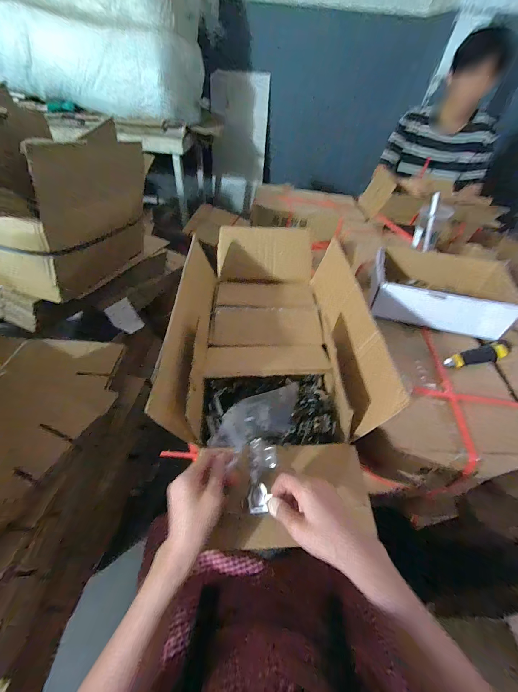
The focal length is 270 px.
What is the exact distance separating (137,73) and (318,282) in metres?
2.028

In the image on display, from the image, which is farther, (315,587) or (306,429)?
(306,429)

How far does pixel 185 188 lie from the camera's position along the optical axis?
205.3cm

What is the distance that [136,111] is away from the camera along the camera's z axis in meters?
1.786

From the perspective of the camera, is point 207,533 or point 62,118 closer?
point 207,533

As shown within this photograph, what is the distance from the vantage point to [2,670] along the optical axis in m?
0.354

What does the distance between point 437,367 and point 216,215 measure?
6.799 ft

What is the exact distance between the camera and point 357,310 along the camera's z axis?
1.798 feet

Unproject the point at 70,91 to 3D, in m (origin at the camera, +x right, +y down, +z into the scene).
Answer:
(-1.203, -1.624, 1.724)

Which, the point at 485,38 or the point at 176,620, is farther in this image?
the point at 485,38

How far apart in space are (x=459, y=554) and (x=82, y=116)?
2.876 meters

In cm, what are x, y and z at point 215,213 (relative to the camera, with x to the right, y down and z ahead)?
(-35.4, -106.9, 219.0)

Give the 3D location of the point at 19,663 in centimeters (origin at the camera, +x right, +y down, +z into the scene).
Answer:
(-33.3, 44.2, 37.6)

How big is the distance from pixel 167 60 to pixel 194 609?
2.694 m

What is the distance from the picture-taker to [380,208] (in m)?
1.173

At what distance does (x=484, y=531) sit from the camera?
70.8 centimetres

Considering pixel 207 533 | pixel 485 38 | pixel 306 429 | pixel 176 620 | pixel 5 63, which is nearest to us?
pixel 207 533

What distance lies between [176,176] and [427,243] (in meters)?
1.826

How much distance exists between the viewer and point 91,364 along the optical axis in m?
0.646

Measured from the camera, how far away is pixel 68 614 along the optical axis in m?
0.466

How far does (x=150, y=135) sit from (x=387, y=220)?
5.710ft

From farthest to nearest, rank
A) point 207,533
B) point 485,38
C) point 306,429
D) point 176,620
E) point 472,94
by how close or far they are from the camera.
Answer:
point 472,94 → point 485,38 → point 306,429 → point 176,620 → point 207,533

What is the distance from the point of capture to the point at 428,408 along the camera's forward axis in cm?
54.9
